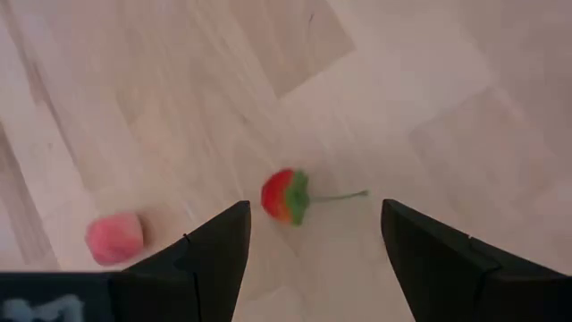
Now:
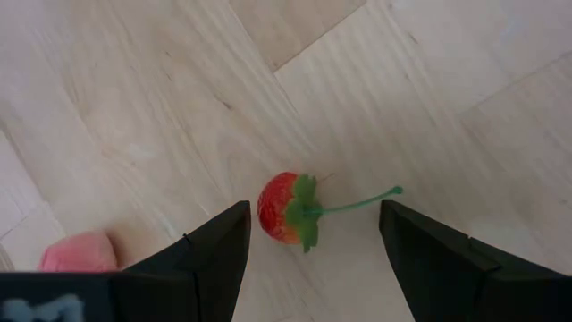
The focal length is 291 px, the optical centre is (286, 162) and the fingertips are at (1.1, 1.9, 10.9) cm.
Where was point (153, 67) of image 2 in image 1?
[189, 90]
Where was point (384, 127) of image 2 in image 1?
[358, 142]
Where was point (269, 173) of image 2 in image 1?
[272, 170]
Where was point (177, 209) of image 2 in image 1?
[197, 198]
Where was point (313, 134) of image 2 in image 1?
[306, 144]
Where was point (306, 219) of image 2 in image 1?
[298, 204]
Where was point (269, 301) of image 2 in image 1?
[264, 271]
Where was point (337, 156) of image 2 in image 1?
[324, 160]
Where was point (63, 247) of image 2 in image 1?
[96, 227]
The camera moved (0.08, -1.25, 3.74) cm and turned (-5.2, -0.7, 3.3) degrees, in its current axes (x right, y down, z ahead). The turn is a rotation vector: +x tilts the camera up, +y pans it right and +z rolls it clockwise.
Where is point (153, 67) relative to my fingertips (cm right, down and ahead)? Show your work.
Same point in image 1: (189, 90)
Lens distortion: small
Without the rotation = (189, 90) rotated by (5.2, 0.7, -3.3) degrees = (186, 67)
Shift in x = 186 - 153 = 33 px
Pixels from centre = 186 - 286 = -100 px
Depth = (focal length * move right - pixels from centre * move ahead) / shift = (291 * 0.08 - (-100) * 3.74) / 33 = (23.28 - (-374)) / 33 = 397.28 / 33 = 12.0 cm
Right of the camera = (x - centre x) * depth / focal length = (153 - 286) * 12.0 / 291 = -5.5 cm
Down from the camera = (y - centre y) * depth / focal length = (67 - 162) * 12.0 / 291 = -3.9 cm
From the fingertips = (right, down, depth) - fingertips = (-5.5, -3.9, 12.0) - (1.1, 1.9, 10.9) = (-6.6, -5.8, 1.1) cm
Would closing now pinch that exact spot? no
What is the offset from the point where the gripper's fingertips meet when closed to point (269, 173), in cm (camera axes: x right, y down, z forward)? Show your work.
Same point in image 1: (272, 170)
Lens distortion: small
Without the rotation = (272, 170) rotated by (5.2, 0.7, -3.3) degrees = (275, 144)
Shift in y = 144 - 173 = -29 px
Pixels from centre = 144 - 162 = -18 px
Depth = (focal length * move down - pixels from centre * move ahead) / shift = (291 * (-1.25) - (-18) * 3.74) / (-29) = (-363.75 - (-67.32)) / (-29) = -296.43 / (-29) = 10.2 cm
Right of the camera = (x - centre x) * depth / focal length = (269 - 286) * 10.2 / 291 = -0.6 cm
Down from the camera = (y - centre y) * depth / focal length = (173 - 162) * 10.2 / 291 = 0.4 cm
From the fingertips = (right, down, depth) - fingertips = (-0.6, 0.4, 10.2) - (1.1, 1.9, 10.9) = (-1.7, -1.5, -0.7) cm
Would closing now pinch that exact spot? maybe
